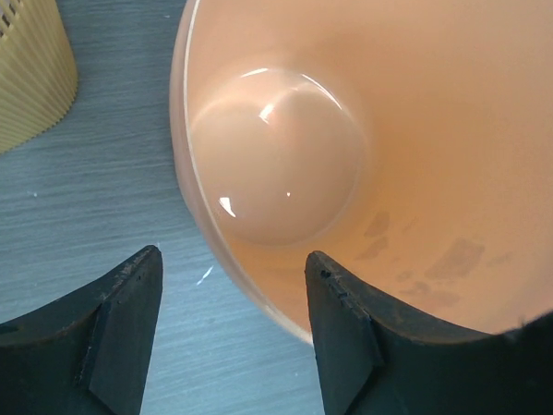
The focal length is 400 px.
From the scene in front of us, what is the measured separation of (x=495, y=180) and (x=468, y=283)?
0.071m

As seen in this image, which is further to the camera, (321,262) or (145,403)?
(145,403)

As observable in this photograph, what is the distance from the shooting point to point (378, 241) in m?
0.352

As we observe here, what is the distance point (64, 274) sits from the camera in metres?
0.353

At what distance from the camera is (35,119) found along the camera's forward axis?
295 millimetres

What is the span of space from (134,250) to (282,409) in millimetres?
230

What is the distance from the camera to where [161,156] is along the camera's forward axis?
37.7cm

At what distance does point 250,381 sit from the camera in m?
0.411

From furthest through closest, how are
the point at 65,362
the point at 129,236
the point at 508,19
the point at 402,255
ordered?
the point at 129,236, the point at 402,255, the point at 508,19, the point at 65,362

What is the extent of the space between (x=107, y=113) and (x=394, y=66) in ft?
0.838

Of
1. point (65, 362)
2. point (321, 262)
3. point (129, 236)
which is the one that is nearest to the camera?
point (65, 362)

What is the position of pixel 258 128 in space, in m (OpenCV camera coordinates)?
(-0.019, -0.080, 0.402)

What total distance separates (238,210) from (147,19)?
7.99 inches

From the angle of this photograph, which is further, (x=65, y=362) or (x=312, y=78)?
(x=312, y=78)

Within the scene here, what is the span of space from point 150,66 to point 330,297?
336 mm

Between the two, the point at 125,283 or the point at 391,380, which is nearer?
the point at 391,380

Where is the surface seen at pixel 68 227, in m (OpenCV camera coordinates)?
(-0.193, 0.019, 0.353)

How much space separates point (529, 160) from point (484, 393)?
0.840ft

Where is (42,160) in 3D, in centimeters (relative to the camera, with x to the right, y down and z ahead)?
(-21.4, -4.3, 34.5)

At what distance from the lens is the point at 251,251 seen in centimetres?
38.4

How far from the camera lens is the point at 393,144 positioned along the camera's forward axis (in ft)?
1.187

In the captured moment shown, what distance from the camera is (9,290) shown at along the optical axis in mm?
339

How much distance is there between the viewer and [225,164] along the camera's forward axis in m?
0.393
